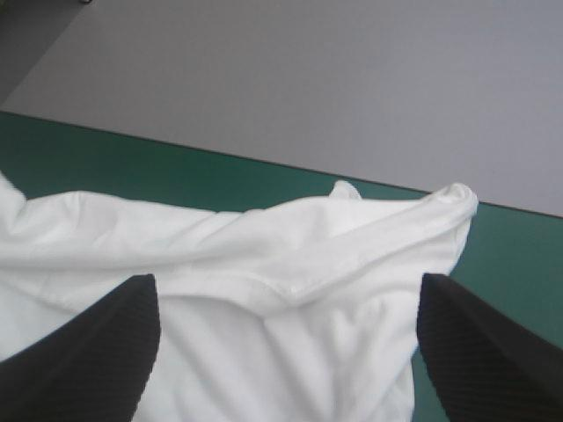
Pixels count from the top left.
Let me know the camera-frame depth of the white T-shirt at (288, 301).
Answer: 317 millimetres, roughly.
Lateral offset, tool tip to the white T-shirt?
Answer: I'd say 4 millimetres right.
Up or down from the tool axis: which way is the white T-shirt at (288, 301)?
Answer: Move the gripper down.
